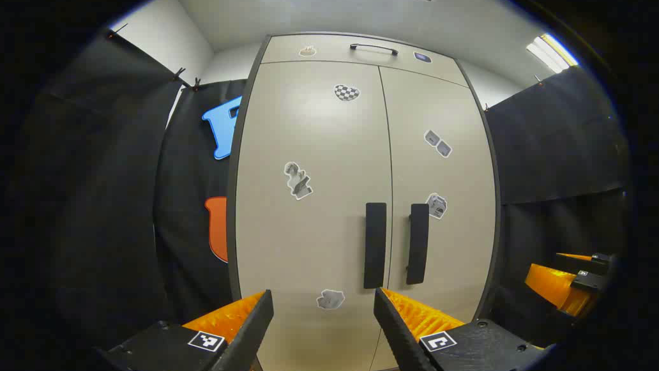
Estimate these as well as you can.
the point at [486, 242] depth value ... 29 cm.
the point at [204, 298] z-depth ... 54 cm.
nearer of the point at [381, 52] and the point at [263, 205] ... The point at [263, 205].
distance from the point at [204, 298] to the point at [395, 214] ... 74 cm.
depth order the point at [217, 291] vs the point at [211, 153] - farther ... The point at [211, 153].
